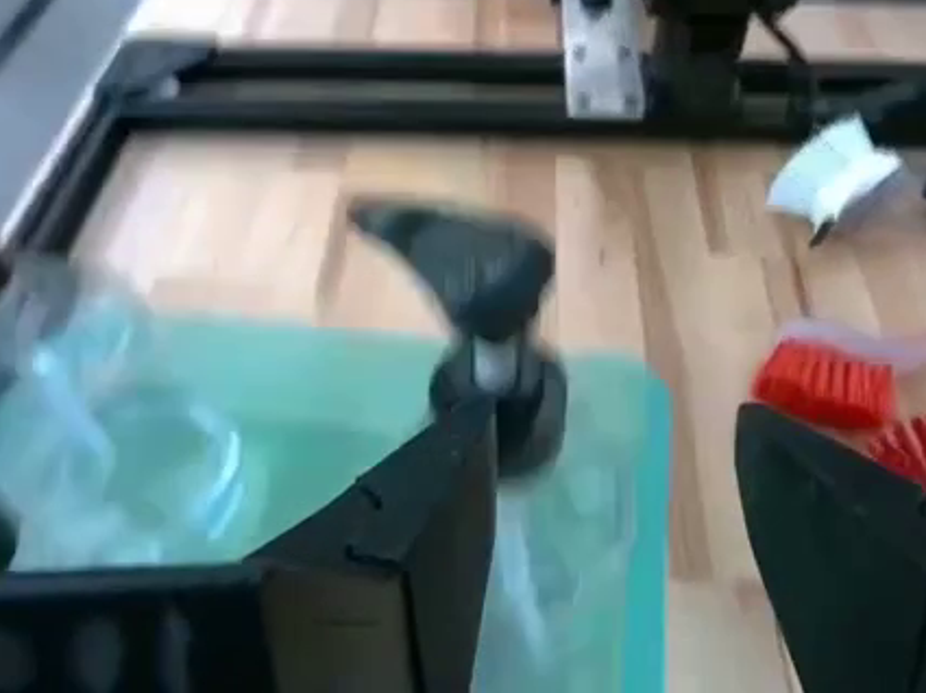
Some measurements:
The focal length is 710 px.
**Question:** Depth estimate for the brush near <824, 380>, please. (Unit: centimetres)
**Answer:** 32.4

**Question:** How far do the fingertips need to slide left or right to match up with the brush near <824, 380> in centimetres? Count right as positive.
**Answer:** 11.0

